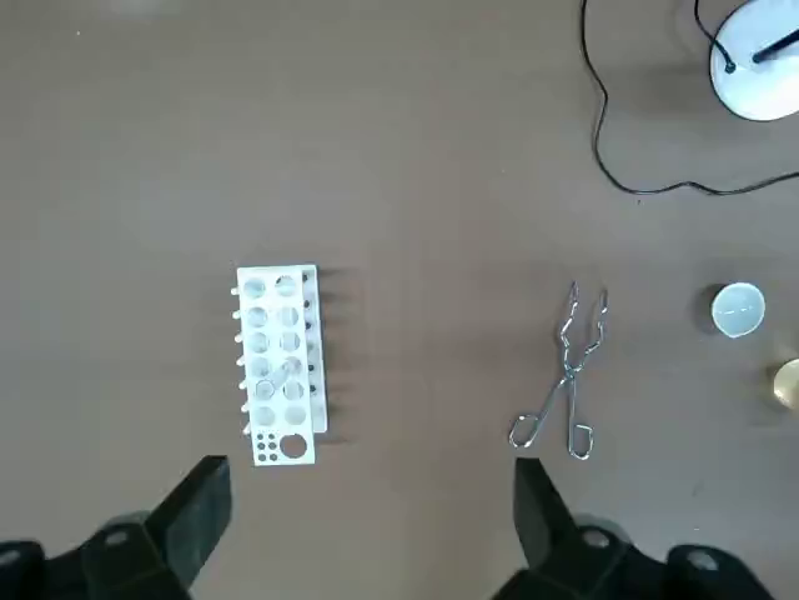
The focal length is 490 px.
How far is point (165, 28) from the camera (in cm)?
57.4
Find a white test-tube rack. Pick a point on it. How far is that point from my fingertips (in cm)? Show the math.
Where the fingertips would meet: at (376, 464), depth ≈ 15.6 cm
White test-tube rack: at (281, 363), depth ≈ 53.5 cm
Forward = object depth − fingertip depth = 53.5 − 15.6 = 37.9 cm
Right of the fingertips ≈ -12.4 cm
Down from the fingertips ≈ 1.1 cm
Total distance = √(forward² + right² + down²) = √(37.9² + (-12.4)² + 1.1²) = 39.9 cm
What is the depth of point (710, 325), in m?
0.622
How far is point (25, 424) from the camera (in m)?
0.647
